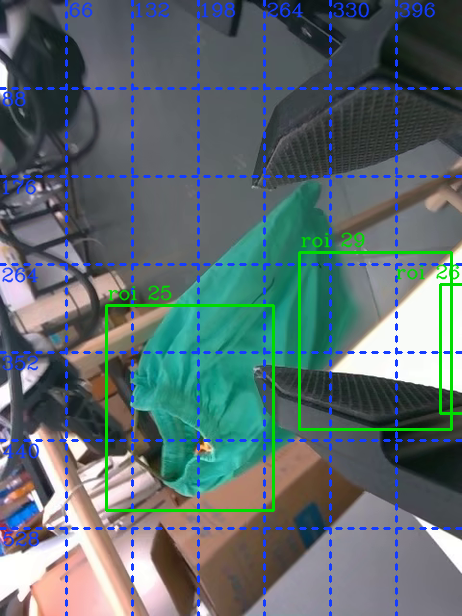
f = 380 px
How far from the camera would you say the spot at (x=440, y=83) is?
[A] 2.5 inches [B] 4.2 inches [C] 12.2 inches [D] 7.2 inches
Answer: [A]
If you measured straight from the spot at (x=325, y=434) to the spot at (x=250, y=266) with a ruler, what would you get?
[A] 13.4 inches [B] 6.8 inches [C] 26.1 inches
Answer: [A]
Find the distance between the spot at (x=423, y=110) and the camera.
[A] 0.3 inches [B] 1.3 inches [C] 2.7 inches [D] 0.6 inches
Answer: [C]
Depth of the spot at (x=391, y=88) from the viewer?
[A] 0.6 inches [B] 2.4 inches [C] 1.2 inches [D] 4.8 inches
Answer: [B]
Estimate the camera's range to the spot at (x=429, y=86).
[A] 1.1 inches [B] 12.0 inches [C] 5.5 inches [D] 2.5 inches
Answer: [D]
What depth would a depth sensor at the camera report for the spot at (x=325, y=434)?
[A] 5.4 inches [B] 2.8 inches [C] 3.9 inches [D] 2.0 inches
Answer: [B]
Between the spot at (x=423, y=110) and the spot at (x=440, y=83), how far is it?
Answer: 0.2 inches
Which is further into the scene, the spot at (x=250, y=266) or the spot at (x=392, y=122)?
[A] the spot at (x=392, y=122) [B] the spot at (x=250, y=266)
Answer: [B]
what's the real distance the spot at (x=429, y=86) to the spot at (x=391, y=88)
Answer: 0.3 inches
